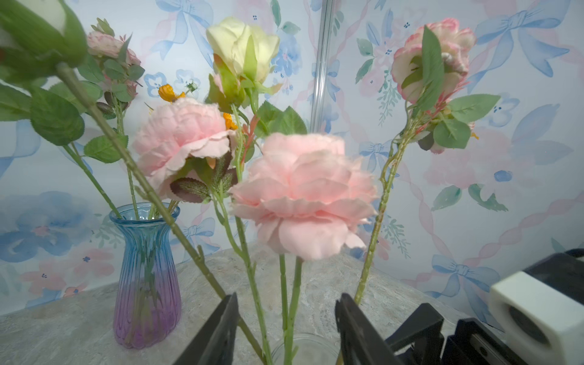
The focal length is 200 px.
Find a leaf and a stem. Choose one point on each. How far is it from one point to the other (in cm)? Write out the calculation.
Leaf: at (471, 107), depth ≈ 24.1 cm
Stem: at (65, 72), depth ≈ 10.0 cm
Offset across the image ≈ 32.9 cm
Depth offset = 24.1 - 10.0 = 14.1 cm
Total distance = sqrt(offset across the image^2 + depth offset^2) = sqrt(32.9^2 + 14.1^2) = 35.8 cm
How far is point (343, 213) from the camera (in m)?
0.094
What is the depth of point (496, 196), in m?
0.510
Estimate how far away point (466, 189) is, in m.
0.552
